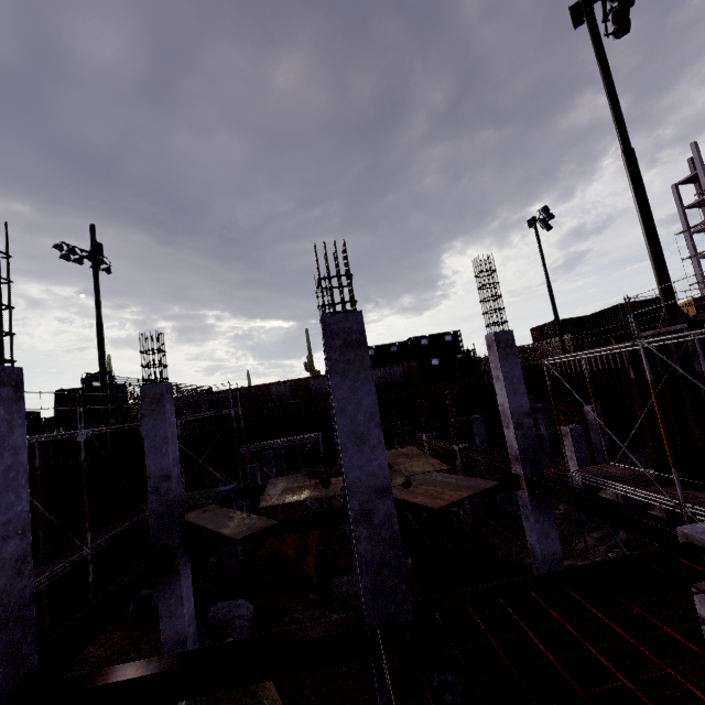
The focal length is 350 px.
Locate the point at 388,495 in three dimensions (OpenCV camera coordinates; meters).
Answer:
(0.48, 1.90, 4.71)

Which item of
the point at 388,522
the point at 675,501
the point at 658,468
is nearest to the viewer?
the point at 388,522

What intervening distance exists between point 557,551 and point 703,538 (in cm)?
531

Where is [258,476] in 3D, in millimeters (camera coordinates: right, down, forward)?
(-5093, 6702, 19062)

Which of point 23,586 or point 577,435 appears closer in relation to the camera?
point 23,586

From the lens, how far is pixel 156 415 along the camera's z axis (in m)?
9.40

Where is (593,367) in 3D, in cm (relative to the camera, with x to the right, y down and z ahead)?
(1598, 99, 2341)

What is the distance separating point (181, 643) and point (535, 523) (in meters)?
9.67

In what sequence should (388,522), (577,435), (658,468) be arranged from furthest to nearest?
(577,435) → (658,468) → (388,522)

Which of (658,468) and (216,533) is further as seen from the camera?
(658,468)

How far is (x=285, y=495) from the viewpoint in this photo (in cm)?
1175

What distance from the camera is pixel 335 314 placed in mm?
4984

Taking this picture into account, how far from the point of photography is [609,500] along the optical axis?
730cm

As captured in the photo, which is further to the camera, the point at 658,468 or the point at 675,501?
the point at 658,468

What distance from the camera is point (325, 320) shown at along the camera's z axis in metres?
4.96

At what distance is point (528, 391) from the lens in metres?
39.8

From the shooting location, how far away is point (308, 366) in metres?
47.5

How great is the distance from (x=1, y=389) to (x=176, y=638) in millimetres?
7689

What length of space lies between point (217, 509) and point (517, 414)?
986cm

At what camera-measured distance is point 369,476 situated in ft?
15.5

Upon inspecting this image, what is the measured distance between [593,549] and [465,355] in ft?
89.3

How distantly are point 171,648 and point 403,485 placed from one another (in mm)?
7078

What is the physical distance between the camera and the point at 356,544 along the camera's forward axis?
4598mm
